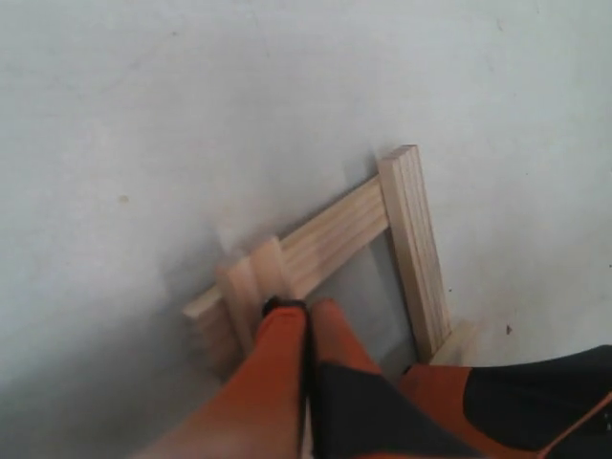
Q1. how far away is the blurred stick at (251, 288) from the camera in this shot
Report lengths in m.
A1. 0.122 m

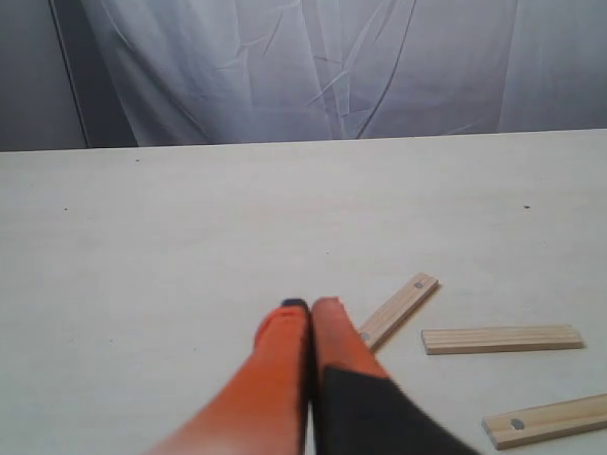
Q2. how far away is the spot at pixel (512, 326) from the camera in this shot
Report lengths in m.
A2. 0.393 m

